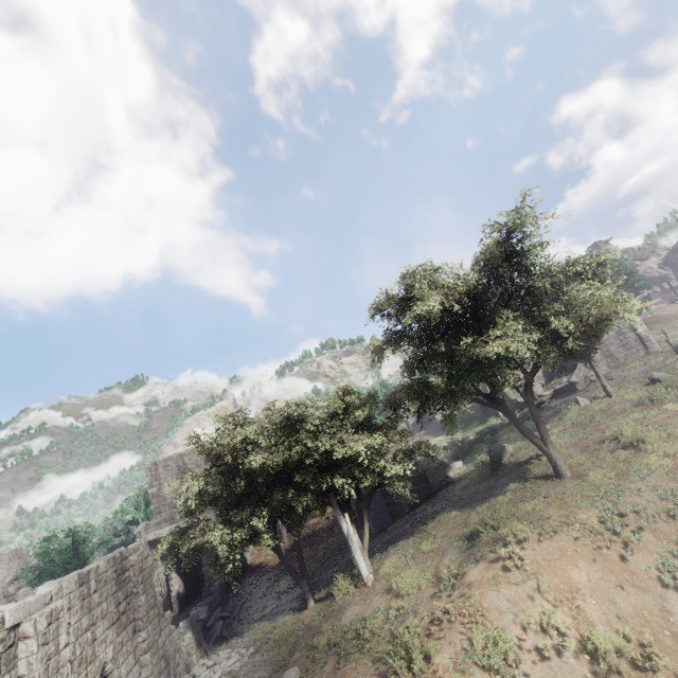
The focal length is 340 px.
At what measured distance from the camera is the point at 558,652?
880 centimetres

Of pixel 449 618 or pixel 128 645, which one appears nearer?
pixel 449 618

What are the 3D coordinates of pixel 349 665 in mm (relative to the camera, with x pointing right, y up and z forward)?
(307, -9957, 10328)

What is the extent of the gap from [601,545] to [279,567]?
69.9 ft

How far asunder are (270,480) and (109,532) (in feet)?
67.4

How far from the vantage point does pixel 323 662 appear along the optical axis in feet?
36.6

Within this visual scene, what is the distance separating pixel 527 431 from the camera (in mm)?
15953

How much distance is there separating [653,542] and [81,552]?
32678 millimetres

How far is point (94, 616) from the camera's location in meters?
10.6

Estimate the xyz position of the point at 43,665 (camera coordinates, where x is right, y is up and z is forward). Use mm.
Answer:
(-7024, -7780, 8070)

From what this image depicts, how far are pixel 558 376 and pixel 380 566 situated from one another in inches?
1356

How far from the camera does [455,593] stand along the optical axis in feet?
34.2

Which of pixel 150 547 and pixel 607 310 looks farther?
pixel 150 547

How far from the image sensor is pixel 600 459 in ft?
50.0

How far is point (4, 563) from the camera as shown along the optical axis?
50.8 meters

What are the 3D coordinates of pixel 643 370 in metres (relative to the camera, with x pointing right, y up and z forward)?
(23.01, -2.36, 25.61)

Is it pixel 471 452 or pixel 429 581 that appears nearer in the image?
pixel 429 581

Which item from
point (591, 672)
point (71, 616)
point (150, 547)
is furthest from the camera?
point (150, 547)

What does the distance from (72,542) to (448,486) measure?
1094 inches

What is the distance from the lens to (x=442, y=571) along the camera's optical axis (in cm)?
1279

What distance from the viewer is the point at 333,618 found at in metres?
13.3

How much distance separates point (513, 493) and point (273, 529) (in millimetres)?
11466

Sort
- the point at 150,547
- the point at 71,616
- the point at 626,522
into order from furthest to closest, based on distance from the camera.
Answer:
the point at 150,547 > the point at 626,522 > the point at 71,616
